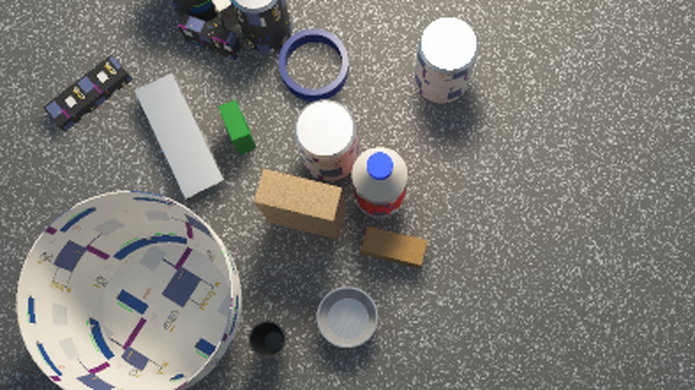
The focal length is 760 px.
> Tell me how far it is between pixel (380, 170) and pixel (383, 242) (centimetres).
12.7
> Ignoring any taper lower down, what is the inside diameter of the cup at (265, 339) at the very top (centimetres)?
4.0
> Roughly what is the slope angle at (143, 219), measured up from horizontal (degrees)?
78
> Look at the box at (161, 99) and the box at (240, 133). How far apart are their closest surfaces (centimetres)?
3.2
